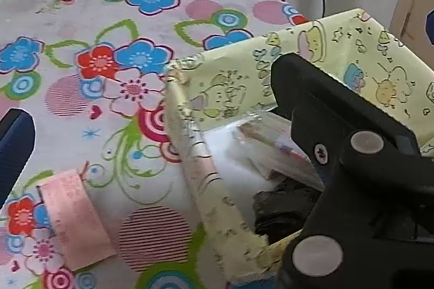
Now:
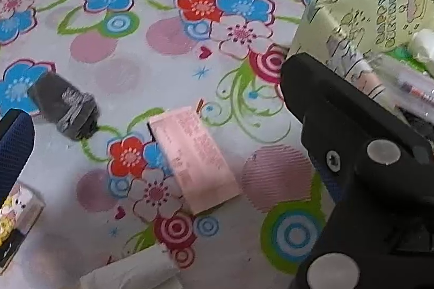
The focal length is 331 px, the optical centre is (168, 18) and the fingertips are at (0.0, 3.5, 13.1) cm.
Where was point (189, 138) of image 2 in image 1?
[69, 201]
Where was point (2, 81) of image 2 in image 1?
out of view
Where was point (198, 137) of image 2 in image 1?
[78, 200]
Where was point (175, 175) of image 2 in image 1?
[57, 235]
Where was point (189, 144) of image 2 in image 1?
[69, 207]
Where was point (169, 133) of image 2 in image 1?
[53, 196]
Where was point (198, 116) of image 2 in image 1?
[81, 179]
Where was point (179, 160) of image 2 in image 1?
[59, 221]
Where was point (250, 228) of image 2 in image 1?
[125, 285]
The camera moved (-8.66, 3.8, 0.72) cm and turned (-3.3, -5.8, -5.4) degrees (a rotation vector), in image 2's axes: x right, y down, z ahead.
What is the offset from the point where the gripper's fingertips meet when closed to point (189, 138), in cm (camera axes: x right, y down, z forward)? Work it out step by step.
In image 1: (69, 201)
Lens distortion: too large to triangulate
Estimated depth ≈ 24.5 cm
Right of the camera ≈ 1.6 cm
Down from the camera ≈ 9.3 cm
From the fingertips = (right, down, depth) − fingertips = (1.6, 9.3, 24.5) − (0.0, 3.5, 13.1) = (1.6, 5.8, 11.4) cm
Is that point where the fingertips would close? no
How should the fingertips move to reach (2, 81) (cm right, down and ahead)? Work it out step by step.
In image 1: out of view, so can't triangulate
Estimated depth ≈ 31.6 cm
Right of the camera ≈ -17.7 cm
Down from the camera ≈ 6.7 cm
From the fingertips = (right, down, depth) − fingertips = (-17.7, 6.7, 31.6) − (0.0, 3.5, 13.1) = (-17.7, 3.2, 18.5) cm
Is that point where the fingertips would close? no
